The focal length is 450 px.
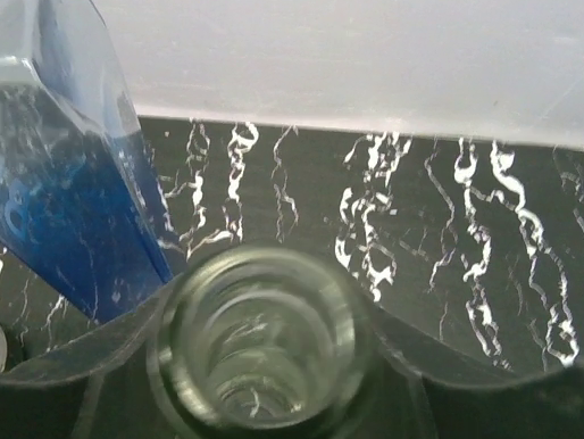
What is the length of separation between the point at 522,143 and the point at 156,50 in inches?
14.53

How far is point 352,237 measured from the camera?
15.71 inches

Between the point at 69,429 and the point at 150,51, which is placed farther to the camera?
the point at 150,51

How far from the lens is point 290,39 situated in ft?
1.246

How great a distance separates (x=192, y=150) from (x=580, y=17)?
0.338 meters

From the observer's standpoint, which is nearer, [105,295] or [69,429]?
[69,429]

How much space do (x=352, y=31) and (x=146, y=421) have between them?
35.6 centimetres

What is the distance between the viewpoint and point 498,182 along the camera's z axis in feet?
1.440

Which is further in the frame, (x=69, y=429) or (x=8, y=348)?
(x=8, y=348)

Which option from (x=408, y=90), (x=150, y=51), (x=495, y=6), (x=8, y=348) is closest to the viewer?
(x=8, y=348)

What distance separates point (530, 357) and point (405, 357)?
336mm

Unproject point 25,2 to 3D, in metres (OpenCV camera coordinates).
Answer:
(-0.070, -0.057, 0.113)

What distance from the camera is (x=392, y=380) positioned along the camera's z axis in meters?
0.074

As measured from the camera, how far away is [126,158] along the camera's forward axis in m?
0.165

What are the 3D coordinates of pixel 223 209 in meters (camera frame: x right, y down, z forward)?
(-0.063, -0.009, 0.403)

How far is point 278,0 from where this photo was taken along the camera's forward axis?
1.146 feet

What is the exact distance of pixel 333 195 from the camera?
0.419 m

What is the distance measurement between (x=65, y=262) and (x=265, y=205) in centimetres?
23.2

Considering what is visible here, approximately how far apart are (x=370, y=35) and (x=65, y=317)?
340mm

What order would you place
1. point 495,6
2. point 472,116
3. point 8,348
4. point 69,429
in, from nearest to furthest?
point 69,429
point 8,348
point 495,6
point 472,116

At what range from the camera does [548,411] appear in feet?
0.130

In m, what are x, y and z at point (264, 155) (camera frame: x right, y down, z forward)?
(-0.028, -0.062, 0.435)

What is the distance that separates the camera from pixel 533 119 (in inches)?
17.83
